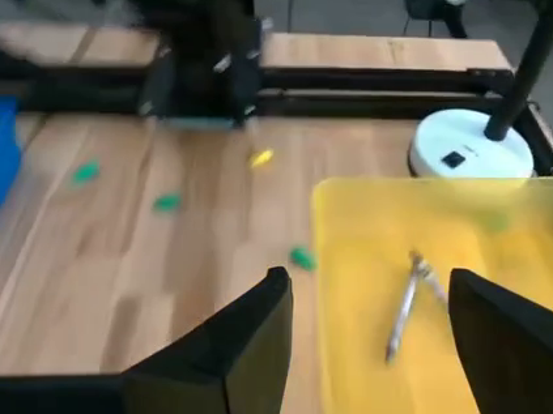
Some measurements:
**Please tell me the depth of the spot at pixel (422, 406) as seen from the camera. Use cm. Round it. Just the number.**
29

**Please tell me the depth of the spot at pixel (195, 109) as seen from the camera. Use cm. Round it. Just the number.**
48

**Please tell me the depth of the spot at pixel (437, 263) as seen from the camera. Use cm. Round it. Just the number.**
36

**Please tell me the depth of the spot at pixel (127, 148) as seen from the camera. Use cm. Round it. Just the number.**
46

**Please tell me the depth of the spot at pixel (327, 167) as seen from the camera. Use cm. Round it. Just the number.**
44

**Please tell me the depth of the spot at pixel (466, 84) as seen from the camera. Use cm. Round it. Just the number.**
50

